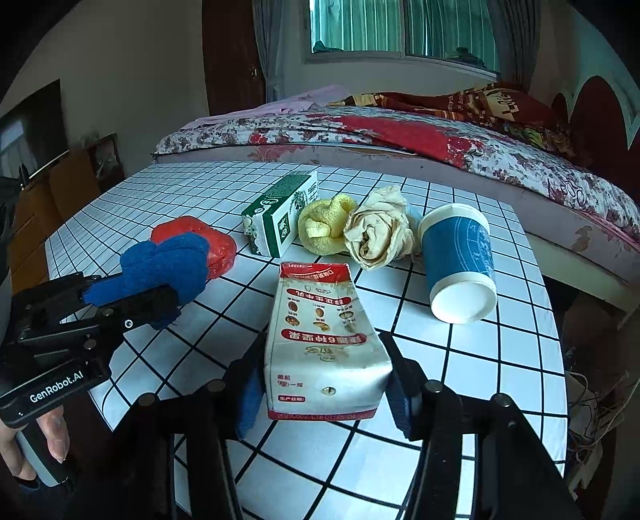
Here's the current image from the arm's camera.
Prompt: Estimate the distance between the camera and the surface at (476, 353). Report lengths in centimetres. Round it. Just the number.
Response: 15

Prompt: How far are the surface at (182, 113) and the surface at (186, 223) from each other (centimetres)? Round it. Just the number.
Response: 283

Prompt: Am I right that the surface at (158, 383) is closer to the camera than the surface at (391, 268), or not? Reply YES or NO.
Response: YES

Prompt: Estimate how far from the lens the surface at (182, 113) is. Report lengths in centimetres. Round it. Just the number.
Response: 196

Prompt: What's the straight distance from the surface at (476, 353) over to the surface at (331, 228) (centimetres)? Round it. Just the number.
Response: 16

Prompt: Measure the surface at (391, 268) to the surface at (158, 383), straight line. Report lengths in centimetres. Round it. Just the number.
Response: 23

